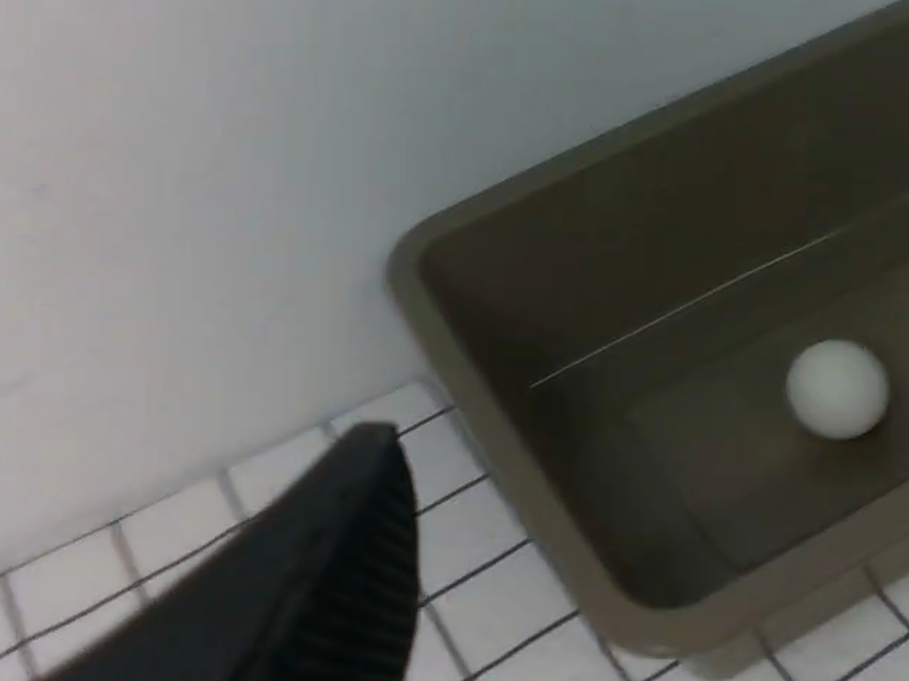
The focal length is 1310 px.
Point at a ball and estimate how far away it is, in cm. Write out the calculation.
Location: (834, 377)
Opposite edges: (786, 389), (887, 389)
Apparent span = 887 - 786 = 101 px
Real span ≈ 4.0 cm
Distance from the camera = focal length · real span / apparent span = 1310 · 4.0 / 101 = 51.9 cm
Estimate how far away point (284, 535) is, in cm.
9.4
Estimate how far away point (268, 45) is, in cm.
46.4
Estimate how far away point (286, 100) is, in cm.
48.1
